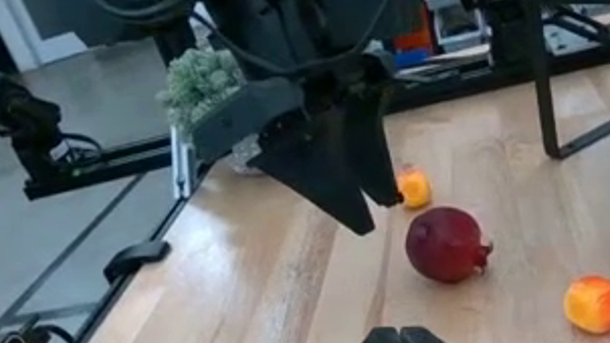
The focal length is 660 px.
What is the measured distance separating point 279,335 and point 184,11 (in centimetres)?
21.0

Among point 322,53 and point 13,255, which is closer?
point 322,53

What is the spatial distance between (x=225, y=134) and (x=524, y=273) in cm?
20.5

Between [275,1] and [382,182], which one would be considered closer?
[275,1]

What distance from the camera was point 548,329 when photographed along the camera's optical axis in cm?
34.3

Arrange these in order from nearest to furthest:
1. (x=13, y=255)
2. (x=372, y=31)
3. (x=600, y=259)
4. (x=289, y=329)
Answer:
(x=372, y=31) < (x=600, y=259) < (x=289, y=329) < (x=13, y=255)

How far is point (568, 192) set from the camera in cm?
46.6

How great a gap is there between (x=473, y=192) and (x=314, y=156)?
0.20 metres

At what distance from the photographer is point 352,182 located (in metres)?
0.37

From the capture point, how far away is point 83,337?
49.8 centimetres

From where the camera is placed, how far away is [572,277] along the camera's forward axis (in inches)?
14.89

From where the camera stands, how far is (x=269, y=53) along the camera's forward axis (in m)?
0.36

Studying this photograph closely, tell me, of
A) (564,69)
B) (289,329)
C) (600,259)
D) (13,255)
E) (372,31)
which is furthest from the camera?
(13,255)

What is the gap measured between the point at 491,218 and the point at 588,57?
0.31 meters

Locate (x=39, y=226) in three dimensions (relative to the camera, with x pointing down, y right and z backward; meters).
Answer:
(0.290, -1.352, -3.368)

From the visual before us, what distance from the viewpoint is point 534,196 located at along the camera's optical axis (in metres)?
0.48

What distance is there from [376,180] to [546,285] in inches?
4.82

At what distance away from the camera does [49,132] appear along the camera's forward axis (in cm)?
85.9

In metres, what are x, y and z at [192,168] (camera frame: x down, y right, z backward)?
(-0.002, -0.122, -0.728)

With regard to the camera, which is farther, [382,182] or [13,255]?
[13,255]

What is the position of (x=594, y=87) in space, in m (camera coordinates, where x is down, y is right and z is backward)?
(-0.080, 0.281, -0.630)

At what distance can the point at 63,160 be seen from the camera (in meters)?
0.88

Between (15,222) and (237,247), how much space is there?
333.6cm
